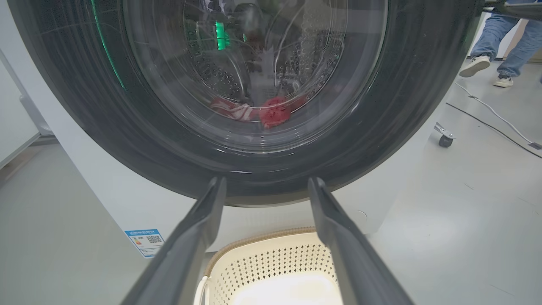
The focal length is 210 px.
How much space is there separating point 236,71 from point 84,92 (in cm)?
18.5

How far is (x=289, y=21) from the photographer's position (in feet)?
0.880

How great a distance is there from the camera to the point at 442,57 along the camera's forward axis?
0.218 meters

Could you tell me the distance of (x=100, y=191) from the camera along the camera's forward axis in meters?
0.331

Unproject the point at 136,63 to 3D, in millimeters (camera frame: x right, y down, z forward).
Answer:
(-158, -101, 236)

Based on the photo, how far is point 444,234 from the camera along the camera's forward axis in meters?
0.549

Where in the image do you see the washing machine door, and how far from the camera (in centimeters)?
(106, 127), 23.0 centimeters

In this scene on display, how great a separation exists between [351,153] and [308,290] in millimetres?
326

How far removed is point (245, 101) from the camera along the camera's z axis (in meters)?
0.340

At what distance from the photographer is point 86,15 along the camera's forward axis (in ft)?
0.608

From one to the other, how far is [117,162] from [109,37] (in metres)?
0.173

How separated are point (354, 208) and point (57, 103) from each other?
517 millimetres

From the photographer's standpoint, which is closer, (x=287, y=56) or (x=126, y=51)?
(x=126, y=51)

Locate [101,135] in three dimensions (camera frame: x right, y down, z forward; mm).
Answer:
(-197, -15, 233)

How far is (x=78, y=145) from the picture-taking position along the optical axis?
27.4cm

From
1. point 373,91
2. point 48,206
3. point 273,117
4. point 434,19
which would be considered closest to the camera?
point 434,19

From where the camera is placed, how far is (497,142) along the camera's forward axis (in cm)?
88.4

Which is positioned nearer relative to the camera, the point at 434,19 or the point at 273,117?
the point at 434,19
